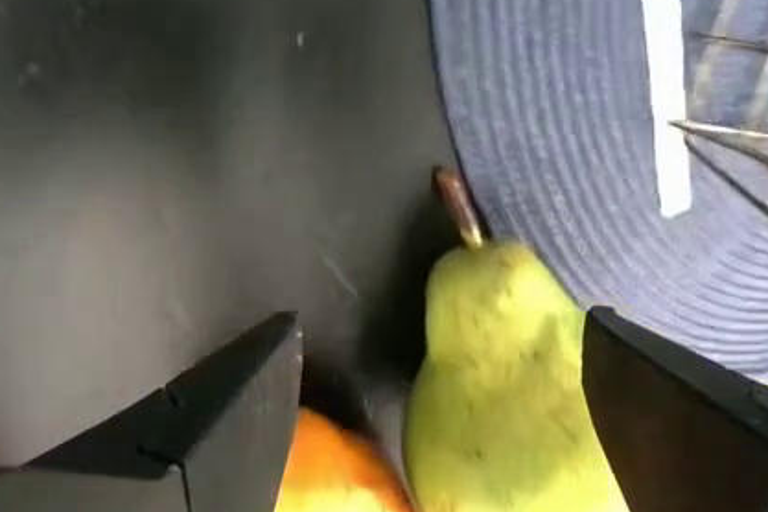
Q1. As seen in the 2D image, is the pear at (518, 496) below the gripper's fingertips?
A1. Yes.

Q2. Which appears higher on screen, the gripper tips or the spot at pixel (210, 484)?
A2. The gripper tips are higher in the photo.

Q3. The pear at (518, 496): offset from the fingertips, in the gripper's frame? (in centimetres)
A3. Shift 1.6 centimetres right, 4.3 centimetres down and 0.7 centimetres forward.

